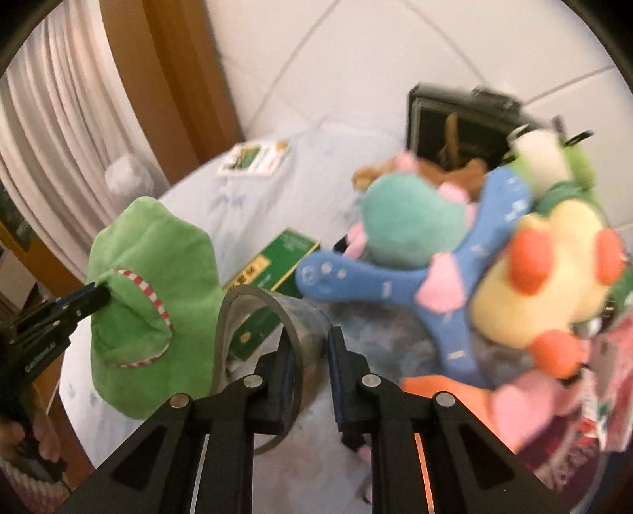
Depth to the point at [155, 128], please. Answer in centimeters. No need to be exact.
56 cm
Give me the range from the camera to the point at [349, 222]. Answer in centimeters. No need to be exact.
36 cm
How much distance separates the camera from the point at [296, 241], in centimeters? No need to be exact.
26 cm
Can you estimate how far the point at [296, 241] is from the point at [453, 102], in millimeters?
284 mm
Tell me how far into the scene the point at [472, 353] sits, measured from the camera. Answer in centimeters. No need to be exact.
16 cm
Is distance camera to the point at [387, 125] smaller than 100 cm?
Yes
